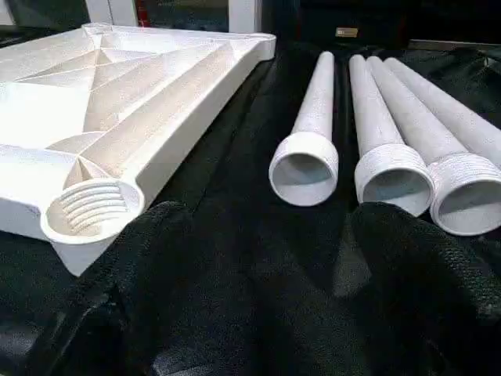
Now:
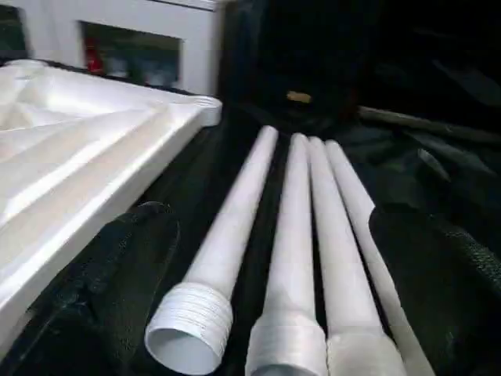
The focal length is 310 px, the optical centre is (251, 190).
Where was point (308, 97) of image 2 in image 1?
[356, 31]
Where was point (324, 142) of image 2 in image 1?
[383, 59]
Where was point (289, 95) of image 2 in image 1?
[337, 32]
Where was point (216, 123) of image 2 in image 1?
[272, 54]
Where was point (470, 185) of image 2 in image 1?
out of view
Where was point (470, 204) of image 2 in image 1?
out of view
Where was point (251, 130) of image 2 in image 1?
[308, 58]
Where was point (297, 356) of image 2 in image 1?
[400, 161]
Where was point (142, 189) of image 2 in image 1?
[224, 98]
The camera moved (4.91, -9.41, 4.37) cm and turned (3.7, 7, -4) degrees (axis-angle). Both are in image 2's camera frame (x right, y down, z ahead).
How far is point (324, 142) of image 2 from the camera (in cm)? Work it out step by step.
Match in image 1: (383, 59)
Lens distortion: small
Corrected for the turn = (383, 59) rotated by (-3.7, -7, 4) degrees = (345, 95)
Shift in y = 95 − 142 = -47 px
Pixels from centre = 95 − 190 = -95 px
Depth = (focal length × move down − pixels from centre × move ahead) ÷ shift = (310 × (-9.41) − (-95) × 4.37) ÷ (-47) = (-2917.1 − (-415.15)) ÷ (-47) = -2501.95 ÷ (-47) = 53.2 cm
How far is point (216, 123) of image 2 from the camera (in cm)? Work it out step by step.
Match in image 1: (272, 54)
Lens distortion: small
Corrected for the turn = (272, 54) rotated by (-3.7, -7, 4) degrees = (243, 78)
Shift in y = 78 − 123 = -45 px
Pixels from centre = 78 − 190 = -112 px
Depth = (focal length × move down − pixels from centre × move ahead) ÷ shift = (310 × (-9.41) − (-112) × 4.37) ÷ (-45) = (-2917.1 − (-489.44)) ÷ (-45) = -2427.66 ÷ (-45) = 53.9 cm
